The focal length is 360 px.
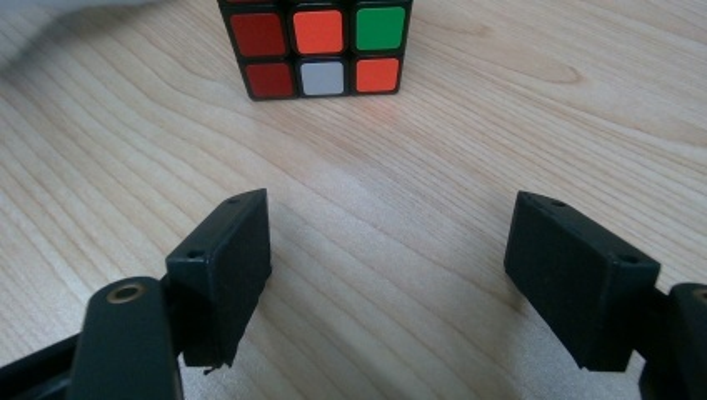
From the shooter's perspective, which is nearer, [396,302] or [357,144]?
[396,302]

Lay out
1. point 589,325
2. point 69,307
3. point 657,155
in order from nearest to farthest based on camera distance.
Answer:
point 589,325, point 69,307, point 657,155

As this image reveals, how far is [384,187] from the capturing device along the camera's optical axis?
4.58 inches

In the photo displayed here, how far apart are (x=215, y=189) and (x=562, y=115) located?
0.124 m

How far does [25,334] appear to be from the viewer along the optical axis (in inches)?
3.73

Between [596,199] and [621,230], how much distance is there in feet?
0.038

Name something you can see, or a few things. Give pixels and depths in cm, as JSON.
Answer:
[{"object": "cube", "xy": [317, 45], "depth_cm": 11.5}]

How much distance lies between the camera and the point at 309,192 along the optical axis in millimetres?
115

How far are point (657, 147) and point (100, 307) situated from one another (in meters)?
0.163

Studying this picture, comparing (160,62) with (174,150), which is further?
(160,62)

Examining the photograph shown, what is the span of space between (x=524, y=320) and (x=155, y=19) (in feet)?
0.606

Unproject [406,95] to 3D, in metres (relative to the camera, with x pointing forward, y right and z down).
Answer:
(0.136, 0.020, -0.039)

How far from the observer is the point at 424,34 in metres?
0.153

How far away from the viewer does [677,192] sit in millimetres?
115

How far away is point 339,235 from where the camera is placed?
0.108m

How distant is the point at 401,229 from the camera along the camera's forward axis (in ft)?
0.358

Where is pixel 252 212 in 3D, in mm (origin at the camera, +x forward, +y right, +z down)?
(77, -21, 3)

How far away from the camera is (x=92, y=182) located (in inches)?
4.63
